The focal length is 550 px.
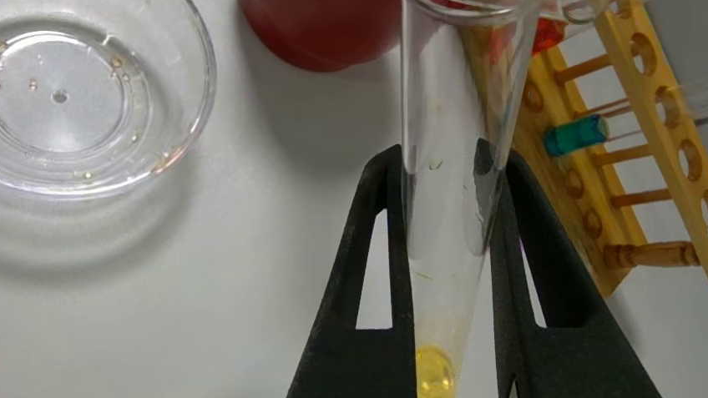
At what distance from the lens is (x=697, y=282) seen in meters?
0.406

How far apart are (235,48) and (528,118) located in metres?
0.172

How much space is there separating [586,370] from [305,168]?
164 mm

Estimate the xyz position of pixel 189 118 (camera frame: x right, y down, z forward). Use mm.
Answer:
(-65, -32, 224)

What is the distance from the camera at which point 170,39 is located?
0.221 meters

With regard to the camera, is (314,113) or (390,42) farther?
(314,113)

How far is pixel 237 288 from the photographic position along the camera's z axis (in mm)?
224

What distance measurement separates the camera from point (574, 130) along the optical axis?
0.975 ft

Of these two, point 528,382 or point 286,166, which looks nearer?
point 528,382

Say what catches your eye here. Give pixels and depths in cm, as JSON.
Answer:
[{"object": "container", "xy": [40, 54], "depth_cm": 20.1}]

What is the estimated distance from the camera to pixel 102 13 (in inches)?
8.32

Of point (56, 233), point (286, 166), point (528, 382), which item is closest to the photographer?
point (528, 382)

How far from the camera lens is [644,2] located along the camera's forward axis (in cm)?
43.0

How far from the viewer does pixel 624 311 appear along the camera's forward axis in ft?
1.154

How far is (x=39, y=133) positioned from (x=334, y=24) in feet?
0.363

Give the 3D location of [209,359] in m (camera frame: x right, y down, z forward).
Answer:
(-0.055, 0.061, 0.214)

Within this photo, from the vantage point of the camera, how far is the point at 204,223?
0.221m

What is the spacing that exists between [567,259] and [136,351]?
153 millimetres
